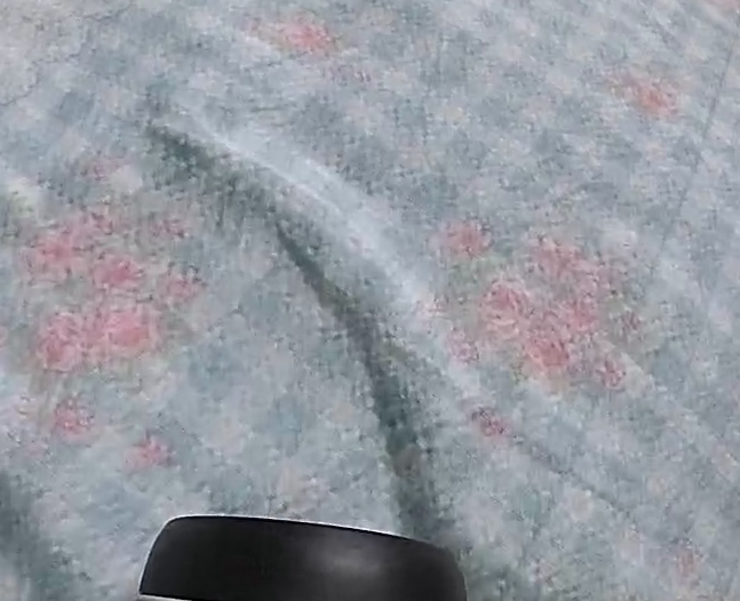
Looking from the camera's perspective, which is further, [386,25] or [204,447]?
[386,25]

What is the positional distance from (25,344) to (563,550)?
122 millimetres

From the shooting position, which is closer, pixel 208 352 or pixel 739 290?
pixel 208 352

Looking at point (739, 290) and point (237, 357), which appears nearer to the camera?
point (237, 357)

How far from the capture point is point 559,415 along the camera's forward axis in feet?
0.506

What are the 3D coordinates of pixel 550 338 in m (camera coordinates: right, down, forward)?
(0.042, 0.008, 0.162)

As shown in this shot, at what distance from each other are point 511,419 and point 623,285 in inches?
2.03

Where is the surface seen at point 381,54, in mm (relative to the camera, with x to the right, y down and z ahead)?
(4, -70, 191)

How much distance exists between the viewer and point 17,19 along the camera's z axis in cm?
17.4

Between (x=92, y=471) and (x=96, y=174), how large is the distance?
0.232ft

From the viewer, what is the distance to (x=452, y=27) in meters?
0.203

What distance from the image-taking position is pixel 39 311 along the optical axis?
0.138m

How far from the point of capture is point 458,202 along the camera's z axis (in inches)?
6.82

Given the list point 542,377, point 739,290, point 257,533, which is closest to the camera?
point 257,533

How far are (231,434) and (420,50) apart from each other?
122 mm

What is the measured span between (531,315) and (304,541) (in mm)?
92

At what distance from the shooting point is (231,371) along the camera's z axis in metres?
0.143

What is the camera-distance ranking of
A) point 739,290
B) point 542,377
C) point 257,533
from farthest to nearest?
1. point 739,290
2. point 542,377
3. point 257,533

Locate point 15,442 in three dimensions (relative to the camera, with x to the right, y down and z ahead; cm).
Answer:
(-7.0, 2.6, 12.4)

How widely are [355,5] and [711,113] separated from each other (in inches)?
4.81

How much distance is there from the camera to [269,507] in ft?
0.436

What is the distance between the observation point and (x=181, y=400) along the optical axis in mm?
137

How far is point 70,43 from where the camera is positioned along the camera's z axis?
17.3 cm
